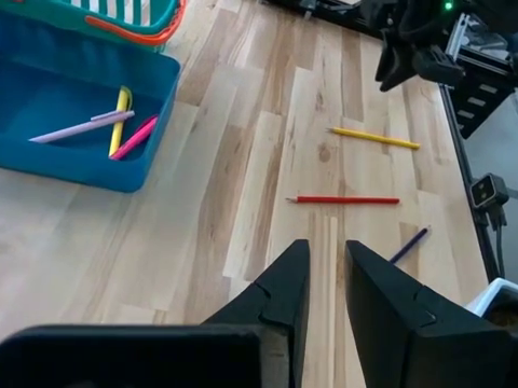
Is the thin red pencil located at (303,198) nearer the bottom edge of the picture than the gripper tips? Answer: no
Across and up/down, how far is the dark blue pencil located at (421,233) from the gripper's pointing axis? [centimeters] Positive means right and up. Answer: (16.3, -16.5)
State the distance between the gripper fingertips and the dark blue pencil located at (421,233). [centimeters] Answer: 42.6
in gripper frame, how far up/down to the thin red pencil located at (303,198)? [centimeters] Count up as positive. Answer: -10.9
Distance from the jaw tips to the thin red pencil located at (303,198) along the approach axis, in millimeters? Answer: 348
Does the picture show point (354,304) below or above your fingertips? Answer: below
